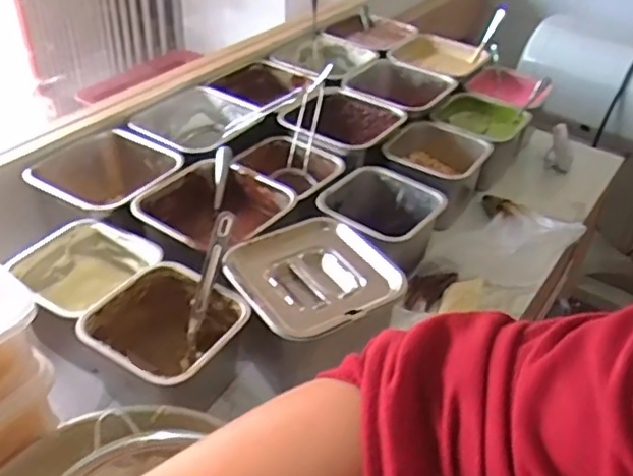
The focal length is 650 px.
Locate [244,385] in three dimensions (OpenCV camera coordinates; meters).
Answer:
(-0.069, 0.141, 0.616)

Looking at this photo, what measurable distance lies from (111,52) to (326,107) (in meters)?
1.12

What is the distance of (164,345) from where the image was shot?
613 millimetres

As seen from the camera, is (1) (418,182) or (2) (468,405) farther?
(1) (418,182)

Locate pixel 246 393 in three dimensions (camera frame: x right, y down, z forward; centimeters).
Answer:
(-6.6, 14.6, 60.8)

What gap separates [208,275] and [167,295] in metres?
0.05

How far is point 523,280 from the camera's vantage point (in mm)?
745

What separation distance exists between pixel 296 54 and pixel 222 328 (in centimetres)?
58.0

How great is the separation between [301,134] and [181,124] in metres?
0.18

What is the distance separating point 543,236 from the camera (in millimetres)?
723

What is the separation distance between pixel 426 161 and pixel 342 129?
0.394 ft

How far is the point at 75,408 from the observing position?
596mm

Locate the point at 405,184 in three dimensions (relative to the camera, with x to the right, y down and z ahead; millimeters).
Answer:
(101, -61, 736)

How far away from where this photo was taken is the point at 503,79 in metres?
0.94

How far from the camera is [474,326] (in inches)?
12.40

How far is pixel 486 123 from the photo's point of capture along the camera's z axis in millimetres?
853

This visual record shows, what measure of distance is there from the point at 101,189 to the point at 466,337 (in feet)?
1.96

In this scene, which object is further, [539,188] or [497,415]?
[539,188]

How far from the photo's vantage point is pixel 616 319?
0.27 m

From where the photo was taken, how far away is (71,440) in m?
0.47

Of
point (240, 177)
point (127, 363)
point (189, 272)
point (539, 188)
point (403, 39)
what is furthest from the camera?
point (403, 39)

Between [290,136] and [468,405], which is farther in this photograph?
[290,136]

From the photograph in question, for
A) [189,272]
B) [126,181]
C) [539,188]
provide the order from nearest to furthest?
[189,272] < [126,181] < [539,188]
